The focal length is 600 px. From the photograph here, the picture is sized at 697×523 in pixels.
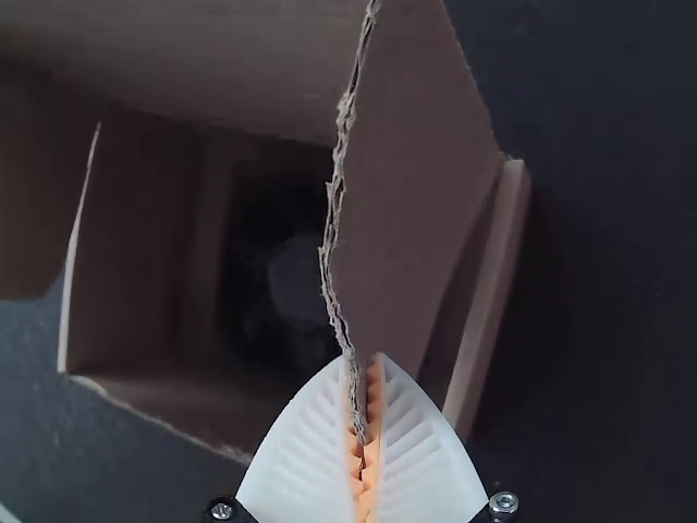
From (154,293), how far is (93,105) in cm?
10.4

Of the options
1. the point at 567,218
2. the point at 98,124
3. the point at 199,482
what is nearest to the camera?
the point at 98,124

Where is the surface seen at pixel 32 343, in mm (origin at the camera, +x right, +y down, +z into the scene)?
(-241, 51, 382)

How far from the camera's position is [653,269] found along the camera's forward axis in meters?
0.240

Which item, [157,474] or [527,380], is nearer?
[527,380]

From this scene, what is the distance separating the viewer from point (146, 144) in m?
0.258

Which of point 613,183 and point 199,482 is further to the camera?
point 199,482

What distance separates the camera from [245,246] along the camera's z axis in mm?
277

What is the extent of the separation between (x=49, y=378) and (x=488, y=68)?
1.155 ft

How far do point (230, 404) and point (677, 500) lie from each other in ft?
0.728

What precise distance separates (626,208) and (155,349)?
24.1 cm

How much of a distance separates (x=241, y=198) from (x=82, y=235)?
7.9cm

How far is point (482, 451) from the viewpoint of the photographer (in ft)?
0.885

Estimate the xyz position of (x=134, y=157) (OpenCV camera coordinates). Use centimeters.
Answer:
(-10.1, -5.4, 25.3)

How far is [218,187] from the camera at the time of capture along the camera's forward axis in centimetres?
30.0

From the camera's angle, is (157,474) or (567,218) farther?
(157,474)

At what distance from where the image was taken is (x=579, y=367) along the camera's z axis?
0.253 m

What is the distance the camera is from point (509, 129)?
263mm

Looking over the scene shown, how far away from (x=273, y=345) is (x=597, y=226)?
0.519 feet

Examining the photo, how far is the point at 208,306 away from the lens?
1.011ft

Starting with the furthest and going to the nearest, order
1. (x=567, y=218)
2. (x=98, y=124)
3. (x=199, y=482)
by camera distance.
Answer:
(x=199, y=482) > (x=567, y=218) > (x=98, y=124)

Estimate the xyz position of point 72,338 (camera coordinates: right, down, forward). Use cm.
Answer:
(-12.8, 2.9, 24.1)

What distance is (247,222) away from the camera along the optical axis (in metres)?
0.275
